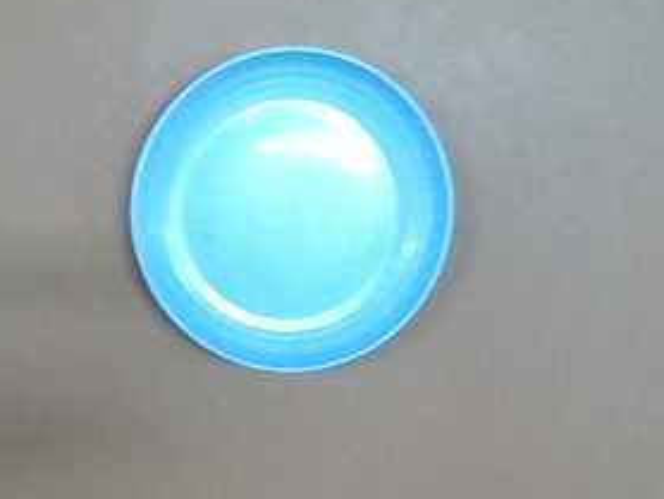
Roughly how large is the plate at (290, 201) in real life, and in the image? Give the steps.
Physical span ≈ 19.6 cm
Opposite edges: (292, 48), (292, 371)
Span in pixels = 371 − 48 = 323 px
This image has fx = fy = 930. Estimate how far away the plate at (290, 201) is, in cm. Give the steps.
Depth = focal length × physical span / span in pixels = 930 × 19.6 / 323 = 56.4 cm
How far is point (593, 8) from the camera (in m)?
0.559
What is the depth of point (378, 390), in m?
0.615
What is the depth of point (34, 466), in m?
0.622
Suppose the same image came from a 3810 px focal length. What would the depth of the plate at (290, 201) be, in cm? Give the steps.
Depth = focal length × physical span / span in pixels = 3810 × 19.6 / 323 = 231.2 cm
